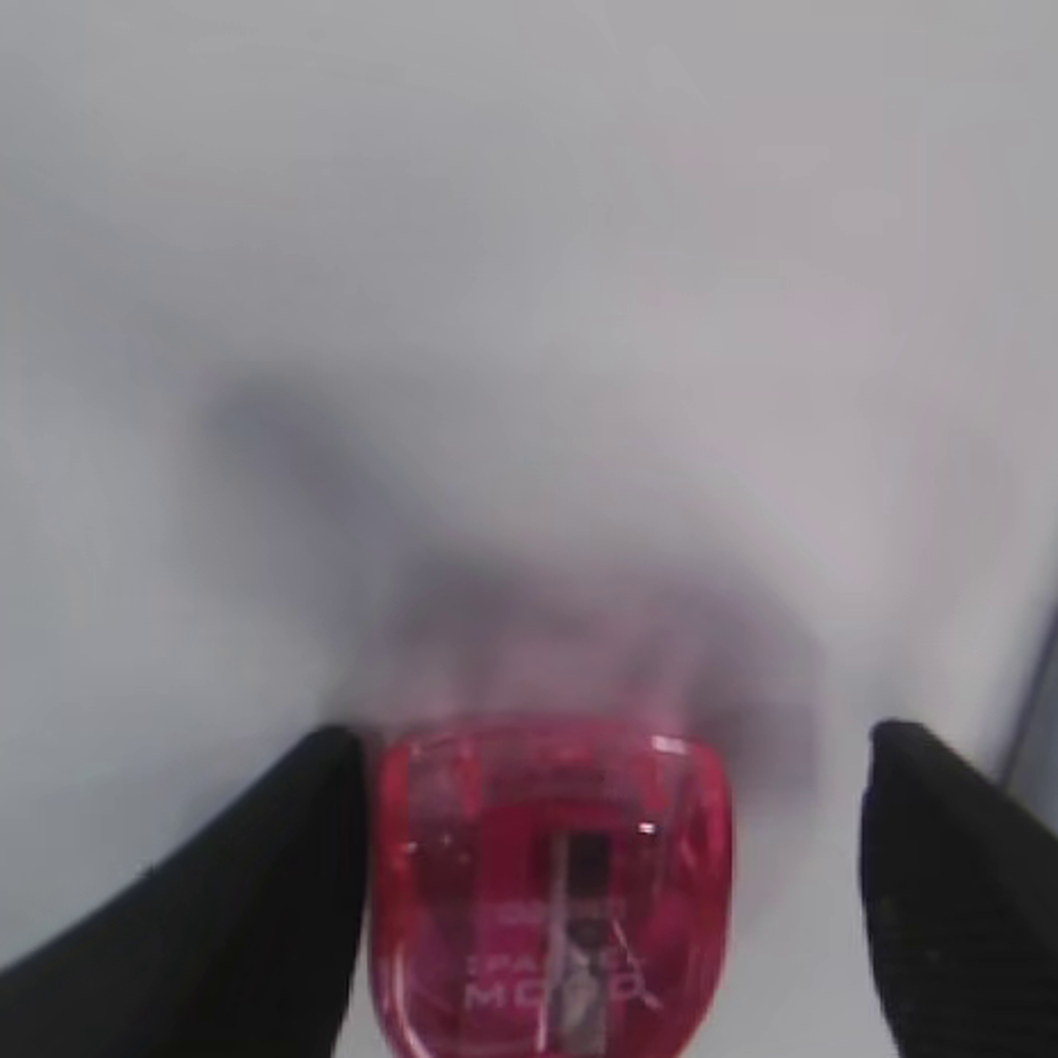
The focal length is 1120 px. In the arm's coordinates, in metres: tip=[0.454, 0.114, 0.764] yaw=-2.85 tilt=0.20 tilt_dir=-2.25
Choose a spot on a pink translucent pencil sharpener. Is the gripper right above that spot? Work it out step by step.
Pink translucent pencil sharpener: at (550, 899)
Spot straight below the gripper: (612, 805)
Gap right in the image ≈ -0.008 m
Gap up in the image ≈ -0.004 m
Image right, in the arm's axes = (cos(yaw), sin(yaw)) = (cos(-2.85), sin(-2.85)) = (-0.958, -0.287)
Image up, in the arm's axes = (-sin(yaw), cos(yaw)) = (0.287, -0.958)
Move = gap right · image right + gap up · image up = -0.008 · (-0.958, -0.287) + (-0.004) · (0.287, -0.958) = (0.007, 0.006) m
New position = tip + move = (0.454, 0.114) + (0.007, 0.006) = (0.461, 0.120) m
Length of the move = √(0.007² + 0.006²) = 0.009 m
Lined up (within 0.02 m)? 0.009 < 0.02, so yes
